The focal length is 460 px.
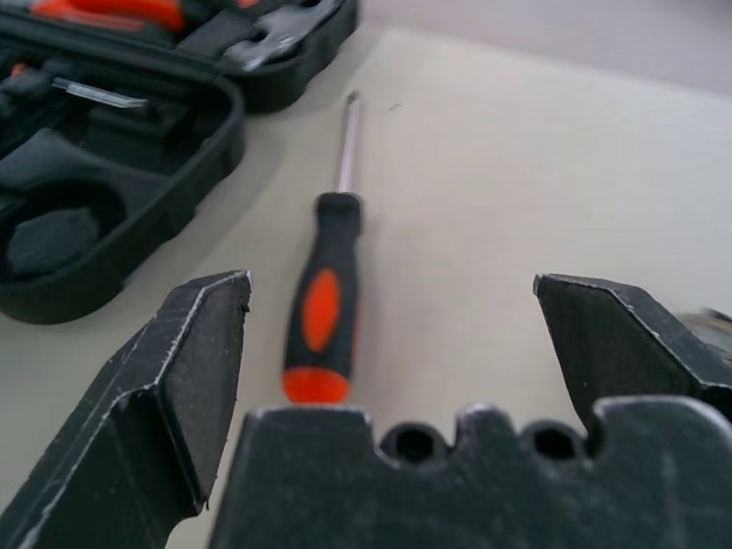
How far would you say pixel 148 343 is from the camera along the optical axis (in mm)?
65

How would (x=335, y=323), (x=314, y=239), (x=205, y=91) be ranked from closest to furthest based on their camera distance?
1. (x=335, y=323)
2. (x=314, y=239)
3. (x=205, y=91)

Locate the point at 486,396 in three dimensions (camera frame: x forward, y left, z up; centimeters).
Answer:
(15.4, -4.0, -4.0)

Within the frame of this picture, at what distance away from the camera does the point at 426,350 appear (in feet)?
0.543

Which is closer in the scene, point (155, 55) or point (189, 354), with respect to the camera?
point (189, 354)

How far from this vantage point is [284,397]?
0.503ft

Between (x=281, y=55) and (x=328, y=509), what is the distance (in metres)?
0.257

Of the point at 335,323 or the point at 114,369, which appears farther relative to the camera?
the point at 335,323

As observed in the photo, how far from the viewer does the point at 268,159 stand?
22.8 centimetres

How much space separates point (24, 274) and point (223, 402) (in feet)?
0.427

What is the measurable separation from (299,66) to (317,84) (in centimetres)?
2.1

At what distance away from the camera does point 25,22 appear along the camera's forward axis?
25.1cm

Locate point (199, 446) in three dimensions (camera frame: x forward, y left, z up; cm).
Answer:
(6.7, 2.4, -2.5)

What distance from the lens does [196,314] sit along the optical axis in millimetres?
72

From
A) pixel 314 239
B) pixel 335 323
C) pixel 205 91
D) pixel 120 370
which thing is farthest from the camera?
pixel 205 91

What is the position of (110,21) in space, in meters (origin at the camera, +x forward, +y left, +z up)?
(0.275, 0.154, 0.153)

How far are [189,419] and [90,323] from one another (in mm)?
126

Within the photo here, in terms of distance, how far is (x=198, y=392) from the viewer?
69 millimetres

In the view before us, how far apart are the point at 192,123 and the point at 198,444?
20.2 cm

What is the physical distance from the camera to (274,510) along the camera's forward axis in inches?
1.64

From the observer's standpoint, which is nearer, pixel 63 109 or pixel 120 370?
pixel 120 370

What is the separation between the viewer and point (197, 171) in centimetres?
19.3

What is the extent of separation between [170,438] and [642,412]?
0.057 m
